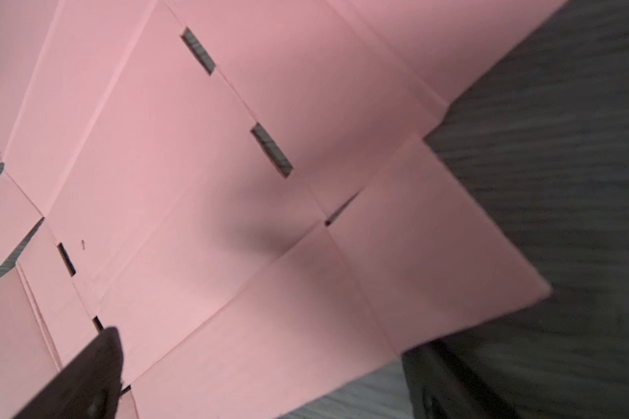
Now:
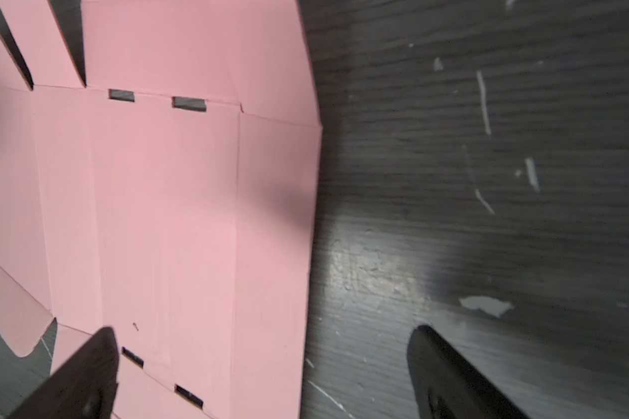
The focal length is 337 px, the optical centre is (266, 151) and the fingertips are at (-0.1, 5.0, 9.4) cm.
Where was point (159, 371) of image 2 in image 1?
[87, 296]
